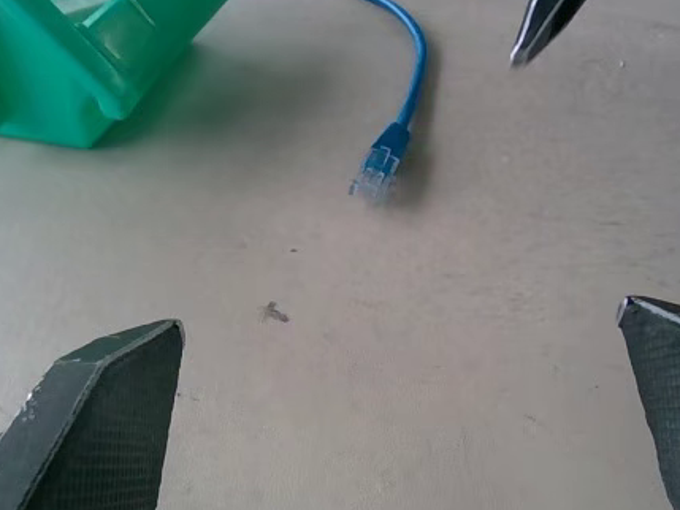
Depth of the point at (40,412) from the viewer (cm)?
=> 6.6 centimetres.
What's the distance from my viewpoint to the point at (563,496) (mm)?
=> 136 millimetres.
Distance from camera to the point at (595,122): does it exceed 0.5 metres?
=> No.
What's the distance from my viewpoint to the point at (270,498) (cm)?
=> 13.8 centimetres.
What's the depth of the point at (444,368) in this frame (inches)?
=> 6.5 inches.
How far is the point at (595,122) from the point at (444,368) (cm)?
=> 13.9 centimetres.
